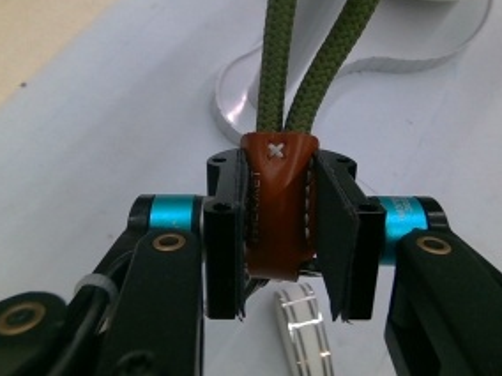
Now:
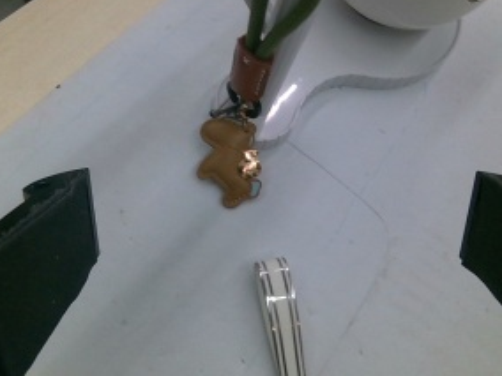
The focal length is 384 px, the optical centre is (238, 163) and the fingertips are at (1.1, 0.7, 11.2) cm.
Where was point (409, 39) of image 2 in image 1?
[436, 13]
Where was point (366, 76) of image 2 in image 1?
[391, 59]
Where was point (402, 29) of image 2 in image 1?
[431, 1]
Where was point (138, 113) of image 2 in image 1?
[124, 114]
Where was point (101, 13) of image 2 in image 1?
out of view
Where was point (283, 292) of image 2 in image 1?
[309, 318]
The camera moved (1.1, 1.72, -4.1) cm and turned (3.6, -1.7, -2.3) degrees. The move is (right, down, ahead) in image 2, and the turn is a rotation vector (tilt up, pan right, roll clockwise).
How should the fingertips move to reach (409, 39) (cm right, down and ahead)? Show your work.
Match in image 1: (436, 13)
Lens distortion: small
Without the rotation = (436, 13) rotated by (-3.6, 1.7, 2.3) degrees = (452, 46)
Parallax in x = 452 - 409 = 43 px
Pixels from centre = 452 - 238 = 214 px
Depth = (focal length * move right - pixels from centre * move ahead) / parallax = (384 * 1.1 - 214 * (-4.1)) / 43 = (422.4 - (-877.4)) / 43 = 1299.8 / 43 = 30.2 cm
Right of the camera = (x - centre x) * depth / focal length = (409 - 238) * 30.2 / 384 = 13.4 cm
Down from the camera = (y - centre y) * depth / focal length = (39 - 163) * 30.2 / 384 = -9.8 cm
Offset = (right, down, depth) - fingertips = (13.4, -9.8, 30.2) - (1.1, 0.7, 11.2) = (12.3, -10.5, 19.0) cm
Between the fingers? no
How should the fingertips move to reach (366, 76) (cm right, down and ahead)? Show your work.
Match in image 1: (391, 59)
Lens distortion: small
Without the rotation = (391, 59) rotated by (-3.6, 1.7, 2.3) degrees = (406, 90)
Parallax in x = 406 - 366 = 40 px
Pixels from centre = 406 - 238 = 168 px
Depth = (focal length * move right - pixels from centre * move ahead) / parallax = (384 * 1.1 - 168 * (-4.1)) / 40 = (422.4 - (-688.8)) / 40 = 1111.2 / 40 = 27.8 cm
Right of the camera = (x - centre x) * depth / focal length = (366 - 238) * 27.8 / 384 = 9.3 cm
Down from the camera = (y - centre y) * depth / focal length = (76 - 163) * 27.8 / 384 = -6.3 cm
Offset = (right, down, depth) - fingertips = (9.3, -6.3, 27.8) - (1.1, 0.7, 11.2) = (8.2, -7.0, 16.6) cm
Between the fingers? no
